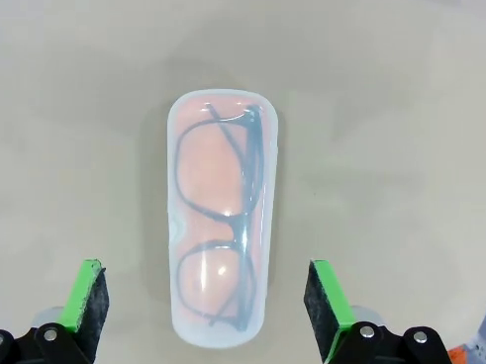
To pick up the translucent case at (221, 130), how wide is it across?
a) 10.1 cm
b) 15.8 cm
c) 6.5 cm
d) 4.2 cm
c)
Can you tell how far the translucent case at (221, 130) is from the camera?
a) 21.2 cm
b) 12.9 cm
a)
